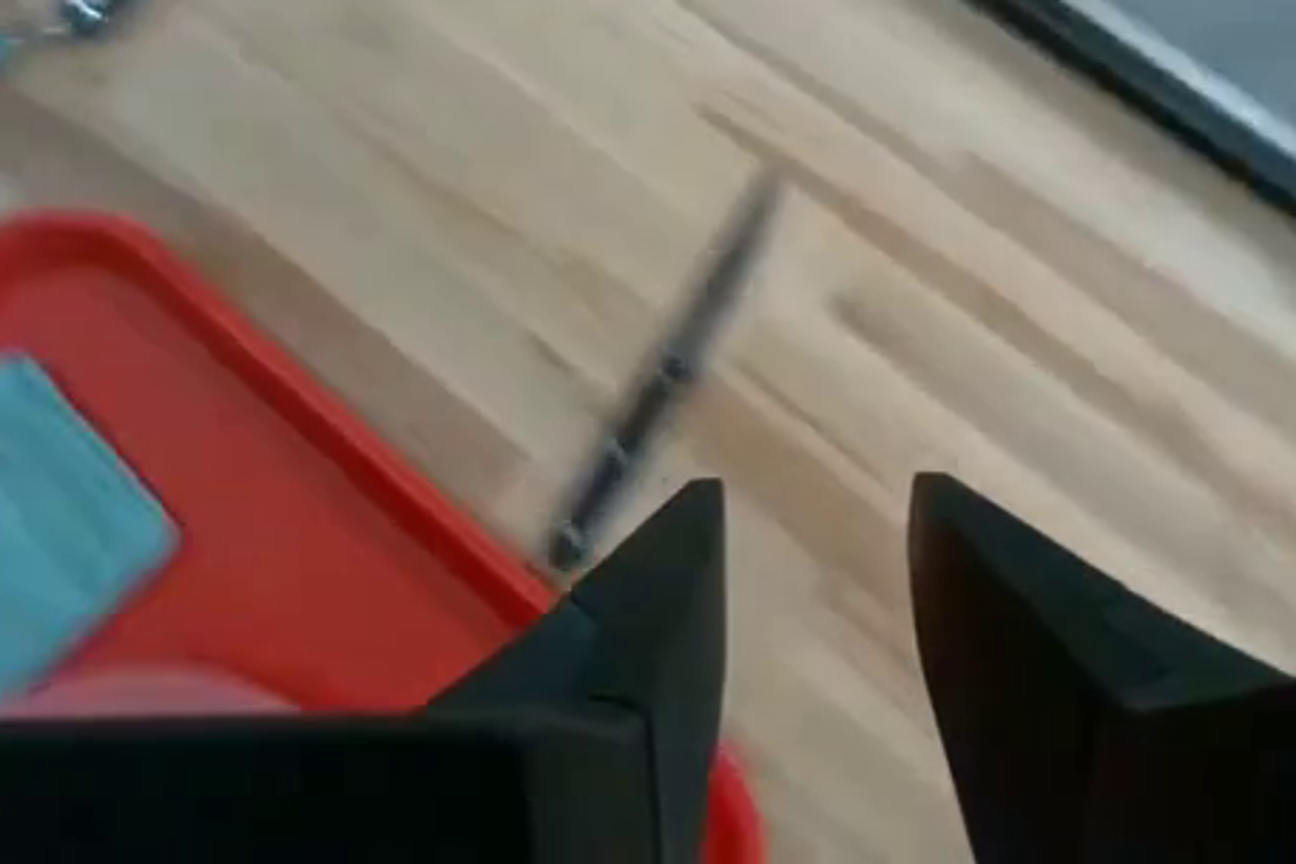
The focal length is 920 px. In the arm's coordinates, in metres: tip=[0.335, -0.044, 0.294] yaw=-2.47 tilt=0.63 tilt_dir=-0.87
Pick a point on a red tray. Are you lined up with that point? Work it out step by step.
Red tray: at (325, 481)
Spot straight below the gripper: (762, 587)
Error right in the picture ≈ -0.192 m
Error up in the picture ≈ 0.044 m
Picture right, in the arm's axes = (cos(yaw), sin(yaw)) = (cos(-2.47), sin(-2.47)) = (-0.783, -0.622)
Picture up, in the arm's axes = (-sin(yaw), cos(yaw)) = (0.622, -0.783)
Move = error right × picture right + error up × picture up = -0.192 × (-0.783, -0.622) + 0.044 × (0.622, -0.783) = (0.178, 0.085) m
Goal = tip + move = (0.335, -0.044) + (0.178, 0.085) = (0.513, 0.041) m
Distance to move = √(0.178² + 0.085²) = 0.197 m
Lined up (within 0.02 m)? 0.197 ≥ 0.02, so no
